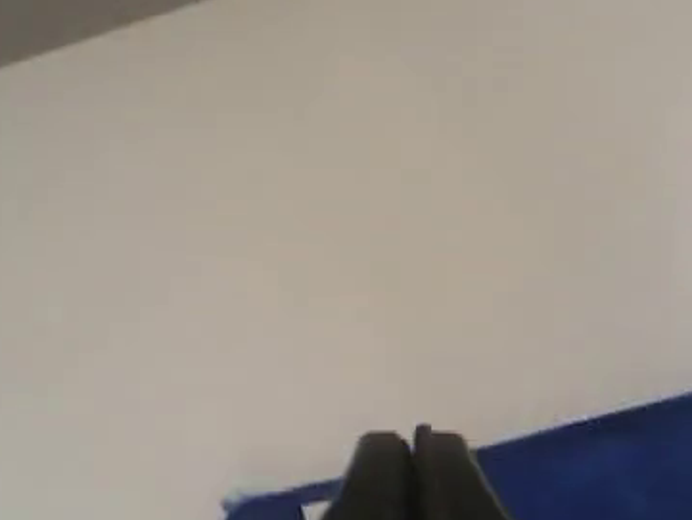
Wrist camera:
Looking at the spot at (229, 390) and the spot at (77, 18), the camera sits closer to the spot at (229, 390).
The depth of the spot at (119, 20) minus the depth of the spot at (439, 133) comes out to 0.10 meters.
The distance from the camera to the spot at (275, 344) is 0.37 meters.
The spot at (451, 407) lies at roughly 0.34 meters from the camera.
